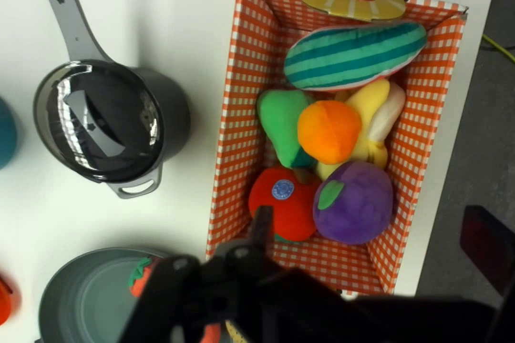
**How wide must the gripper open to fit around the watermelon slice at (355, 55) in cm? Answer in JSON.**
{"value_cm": 4.4}

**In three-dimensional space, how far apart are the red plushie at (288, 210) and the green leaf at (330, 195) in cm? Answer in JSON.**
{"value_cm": 6.0}

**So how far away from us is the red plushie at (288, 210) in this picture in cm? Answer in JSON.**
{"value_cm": 33.6}

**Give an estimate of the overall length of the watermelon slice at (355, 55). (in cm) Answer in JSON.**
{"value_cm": 12.0}

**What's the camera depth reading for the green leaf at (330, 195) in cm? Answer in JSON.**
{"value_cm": 29.3}

